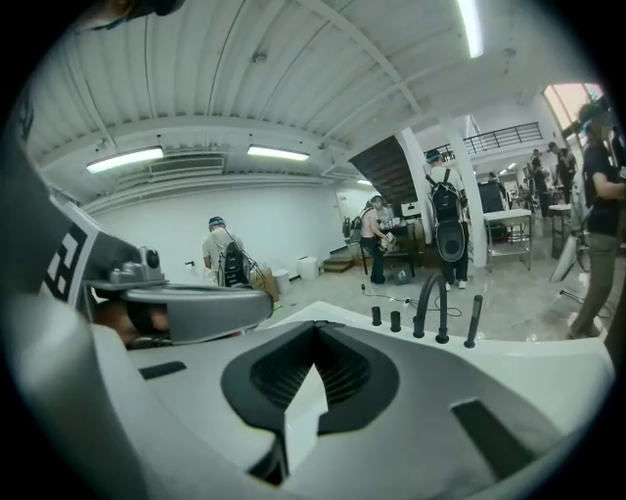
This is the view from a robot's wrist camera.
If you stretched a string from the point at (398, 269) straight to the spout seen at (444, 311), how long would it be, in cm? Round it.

Around 182cm.

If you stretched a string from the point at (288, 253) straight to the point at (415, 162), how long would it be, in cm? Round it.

Around 344cm.

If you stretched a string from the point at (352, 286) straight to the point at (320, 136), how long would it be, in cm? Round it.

Around 283cm.

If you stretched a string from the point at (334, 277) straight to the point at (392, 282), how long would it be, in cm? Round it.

Around 130cm.

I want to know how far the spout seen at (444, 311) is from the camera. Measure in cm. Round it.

Around 39cm.

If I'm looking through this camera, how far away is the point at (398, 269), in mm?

Around 2014mm.

